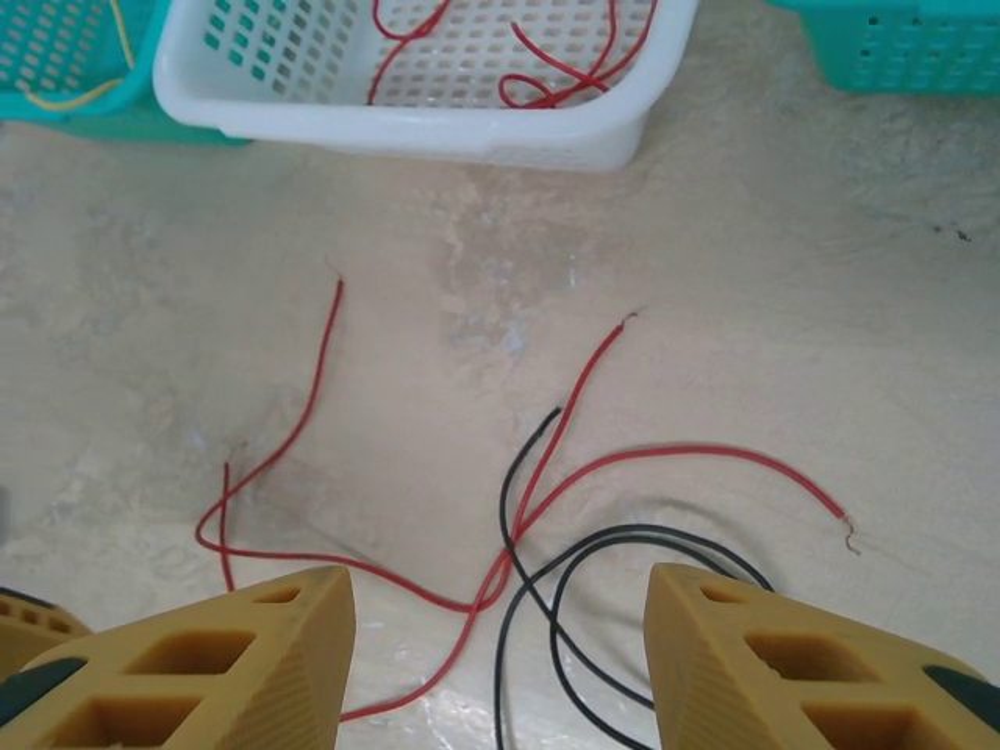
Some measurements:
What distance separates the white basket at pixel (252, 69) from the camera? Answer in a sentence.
Along the camera's viewing axis, the white basket at pixel (252, 69) is 0.339 meters out.

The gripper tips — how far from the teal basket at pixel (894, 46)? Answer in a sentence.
The separation between the fingertips and the teal basket at pixel (894, 46) measures 0.249 meters.

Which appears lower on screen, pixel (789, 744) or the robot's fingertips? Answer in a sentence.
In the photo, pixel (789, 744) appears lower than the robot's fingertips.

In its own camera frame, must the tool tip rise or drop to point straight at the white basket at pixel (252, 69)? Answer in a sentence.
In the camera picture, the vertical way to aim at the white basket at pixel (252, 69) is up.

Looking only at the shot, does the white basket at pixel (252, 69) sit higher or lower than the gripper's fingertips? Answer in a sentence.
The white basket at pixel (252, 69) is higher in the shot.

